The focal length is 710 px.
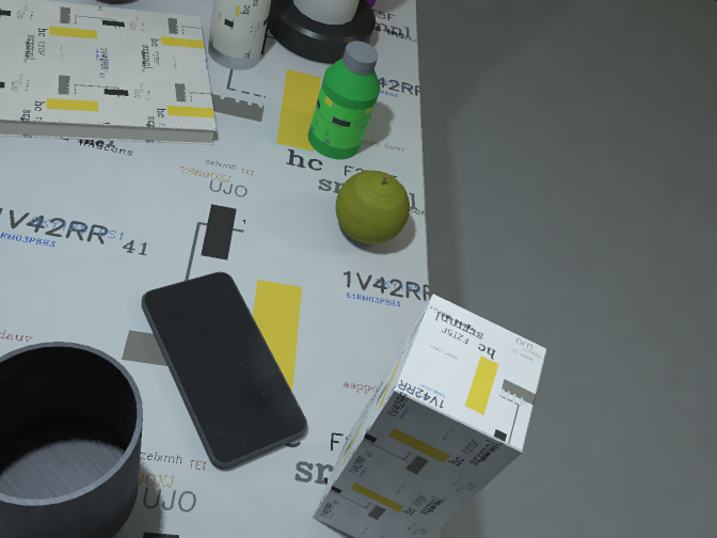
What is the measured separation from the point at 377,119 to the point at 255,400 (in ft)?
1.18

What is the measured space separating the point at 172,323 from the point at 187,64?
11.38 inches

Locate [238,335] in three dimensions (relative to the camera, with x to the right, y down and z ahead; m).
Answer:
(-0.091, 0.051, 0.545)

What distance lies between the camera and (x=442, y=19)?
7.448ft

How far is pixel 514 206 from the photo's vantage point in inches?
71.98

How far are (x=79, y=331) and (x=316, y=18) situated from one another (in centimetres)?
42.8

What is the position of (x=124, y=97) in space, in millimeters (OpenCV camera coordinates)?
(-211, -154, 647)

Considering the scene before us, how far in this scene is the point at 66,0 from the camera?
0.73 metres

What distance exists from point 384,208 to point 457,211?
1.18 m

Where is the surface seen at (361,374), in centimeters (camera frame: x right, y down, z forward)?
(0.2, 8.3, 56.2)

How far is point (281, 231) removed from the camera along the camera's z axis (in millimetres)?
628

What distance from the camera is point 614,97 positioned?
89.33 inches

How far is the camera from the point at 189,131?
0.65 m

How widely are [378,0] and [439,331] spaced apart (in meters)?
0.64

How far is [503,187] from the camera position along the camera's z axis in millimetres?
1861

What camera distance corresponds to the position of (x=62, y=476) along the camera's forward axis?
456 mm

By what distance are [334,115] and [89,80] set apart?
0.729ft

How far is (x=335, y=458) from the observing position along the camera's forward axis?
0.51 metres

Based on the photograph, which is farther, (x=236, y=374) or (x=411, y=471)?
(x=236, y=374)
